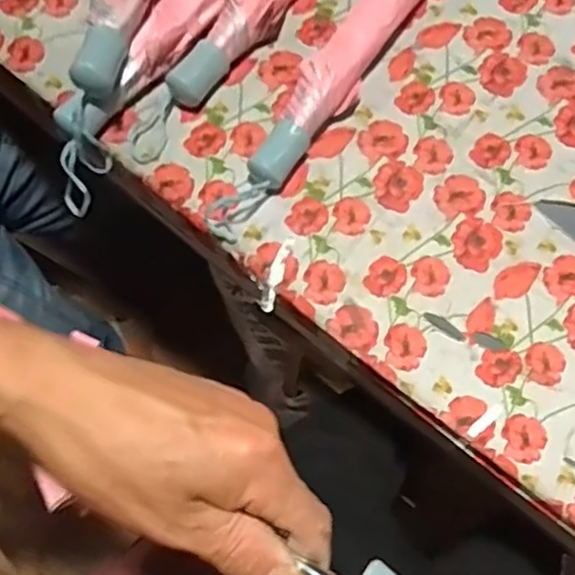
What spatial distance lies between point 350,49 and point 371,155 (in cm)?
10.6

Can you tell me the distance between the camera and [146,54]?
704 mm

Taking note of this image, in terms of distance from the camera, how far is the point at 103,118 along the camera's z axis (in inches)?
27.44

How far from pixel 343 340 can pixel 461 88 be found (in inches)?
12.25

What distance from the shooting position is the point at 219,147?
0.690m

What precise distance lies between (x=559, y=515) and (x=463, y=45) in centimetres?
50.5

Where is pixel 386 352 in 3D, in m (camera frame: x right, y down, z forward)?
(0.091, 0.060, 0.576)

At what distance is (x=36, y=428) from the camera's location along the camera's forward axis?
0.773 feet

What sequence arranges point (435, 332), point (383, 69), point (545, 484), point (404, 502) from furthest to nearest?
point (404, 502), point (383, 69), point (435, 332), point (545, 484)

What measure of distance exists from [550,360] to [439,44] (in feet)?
1.224

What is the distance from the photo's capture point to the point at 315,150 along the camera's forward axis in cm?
67.5

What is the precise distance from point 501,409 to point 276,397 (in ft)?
2.703

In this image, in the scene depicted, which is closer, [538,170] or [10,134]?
[538,170]

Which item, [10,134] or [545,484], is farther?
[10,134]

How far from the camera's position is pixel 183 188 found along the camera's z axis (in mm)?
671

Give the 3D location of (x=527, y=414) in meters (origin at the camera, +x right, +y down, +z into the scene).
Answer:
(0.214, 0.113, 0.537)

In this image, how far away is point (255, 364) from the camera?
1.369 meters

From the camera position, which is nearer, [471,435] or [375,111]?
[471,435]

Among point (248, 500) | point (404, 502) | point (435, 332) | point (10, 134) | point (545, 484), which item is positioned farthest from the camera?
point (404, 502)

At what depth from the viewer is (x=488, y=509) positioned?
3.704 ft

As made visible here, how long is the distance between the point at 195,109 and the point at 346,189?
184 millimetres

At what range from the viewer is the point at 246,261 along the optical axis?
2.064 ft

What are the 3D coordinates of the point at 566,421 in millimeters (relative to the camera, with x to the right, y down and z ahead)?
(248, 118, 530)
